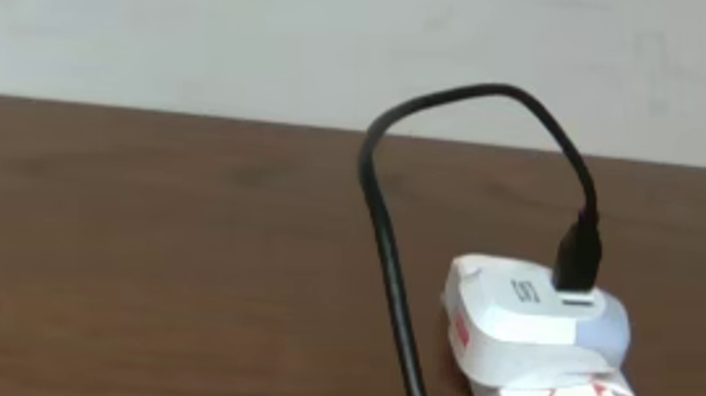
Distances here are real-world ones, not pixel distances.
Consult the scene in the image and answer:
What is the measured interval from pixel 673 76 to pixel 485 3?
15.7 cm

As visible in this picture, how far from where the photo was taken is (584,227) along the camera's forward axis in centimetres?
36.1

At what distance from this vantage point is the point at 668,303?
1.634ft

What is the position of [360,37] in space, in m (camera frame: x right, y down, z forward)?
(0.004, -0.113, 0.610)

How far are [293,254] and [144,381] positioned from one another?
0.132m

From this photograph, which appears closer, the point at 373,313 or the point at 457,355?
the point at 457,355

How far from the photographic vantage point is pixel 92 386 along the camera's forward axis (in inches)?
13.49

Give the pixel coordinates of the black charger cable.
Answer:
(410,358)

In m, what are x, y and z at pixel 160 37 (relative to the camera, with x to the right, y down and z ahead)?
(-0.137, -0.113, 0.595)

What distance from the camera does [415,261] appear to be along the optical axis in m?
0.490

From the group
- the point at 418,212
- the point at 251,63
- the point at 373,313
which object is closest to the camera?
the point at 373,313

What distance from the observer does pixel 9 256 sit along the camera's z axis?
0.416 m

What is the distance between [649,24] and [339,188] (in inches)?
10.32

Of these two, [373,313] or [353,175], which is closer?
[373,313]

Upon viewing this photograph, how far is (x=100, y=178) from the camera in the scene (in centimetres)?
50.7

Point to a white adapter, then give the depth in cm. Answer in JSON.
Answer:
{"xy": [527, 313], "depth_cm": 35.3}

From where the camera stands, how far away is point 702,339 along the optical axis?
0.468 m

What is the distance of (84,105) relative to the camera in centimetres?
60.4
